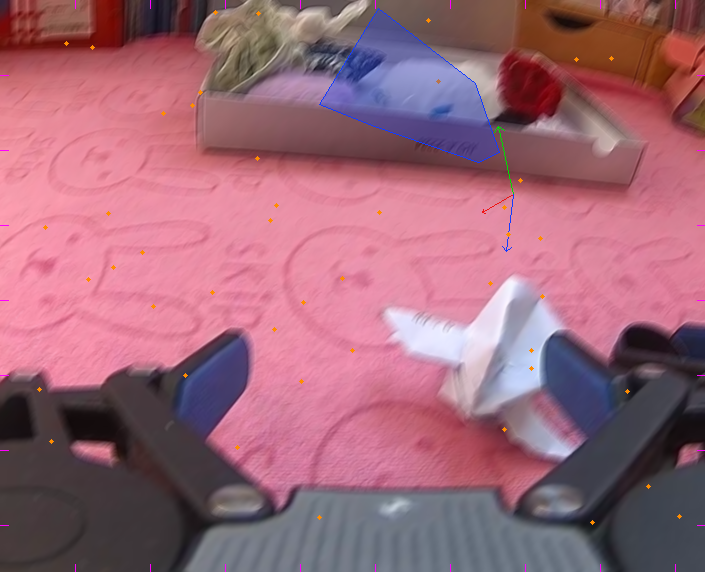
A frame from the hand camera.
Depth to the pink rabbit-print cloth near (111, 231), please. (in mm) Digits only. 238
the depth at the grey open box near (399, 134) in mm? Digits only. 309
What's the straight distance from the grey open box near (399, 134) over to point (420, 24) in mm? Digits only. 258
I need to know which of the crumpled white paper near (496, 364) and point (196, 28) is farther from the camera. point (196, 28)
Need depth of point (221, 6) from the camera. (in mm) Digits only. 463
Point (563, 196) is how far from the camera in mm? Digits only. 324
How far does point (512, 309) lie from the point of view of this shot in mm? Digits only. 167
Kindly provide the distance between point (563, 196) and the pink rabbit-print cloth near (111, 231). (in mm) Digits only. 267
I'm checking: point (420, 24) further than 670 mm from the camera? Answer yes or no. no
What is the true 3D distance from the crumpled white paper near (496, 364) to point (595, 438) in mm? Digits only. 88
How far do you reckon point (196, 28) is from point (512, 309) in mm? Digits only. 483
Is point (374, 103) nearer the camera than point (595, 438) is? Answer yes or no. no
